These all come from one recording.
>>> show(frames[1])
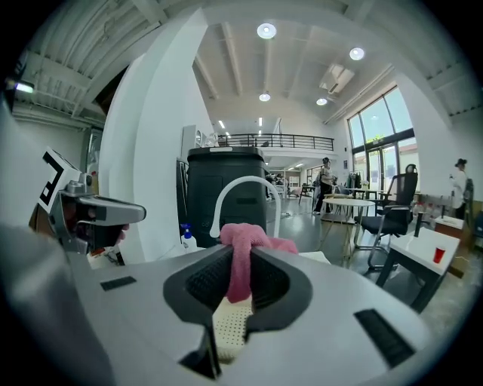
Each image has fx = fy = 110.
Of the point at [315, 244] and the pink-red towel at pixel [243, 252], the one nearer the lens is the pink-red towel at pixel [243, 252].
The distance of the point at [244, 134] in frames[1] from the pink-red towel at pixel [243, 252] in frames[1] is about 6.47 m.
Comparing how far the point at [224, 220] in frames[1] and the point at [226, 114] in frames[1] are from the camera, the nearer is the point at [224, 220] in frames[1].
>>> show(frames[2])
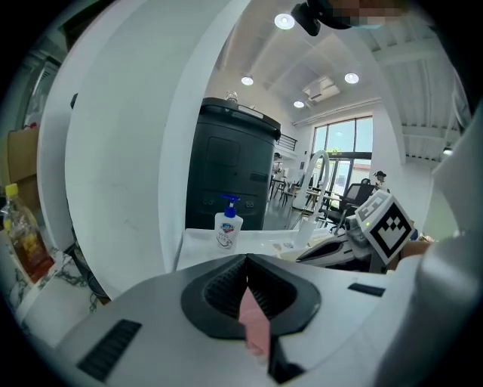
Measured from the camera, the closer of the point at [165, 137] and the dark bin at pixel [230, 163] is the point at [165, 137].
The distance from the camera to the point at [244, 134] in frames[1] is 5.76 m.
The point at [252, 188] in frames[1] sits 0.68 m from the camera.
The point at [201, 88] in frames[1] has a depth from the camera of 4.05 m.
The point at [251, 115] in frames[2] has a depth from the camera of 0.46 m.
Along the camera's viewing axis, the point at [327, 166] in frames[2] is 0.34 m out.
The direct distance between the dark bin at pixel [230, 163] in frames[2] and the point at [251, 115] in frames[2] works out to 0.25 m.
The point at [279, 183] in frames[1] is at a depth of 5.50 m.
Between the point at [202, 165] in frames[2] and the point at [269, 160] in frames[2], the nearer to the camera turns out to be the point at [202, 165] in frames[2].
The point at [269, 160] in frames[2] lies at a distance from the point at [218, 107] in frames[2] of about 0.39 m.
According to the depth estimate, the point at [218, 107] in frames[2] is 0.42 m from the camera.
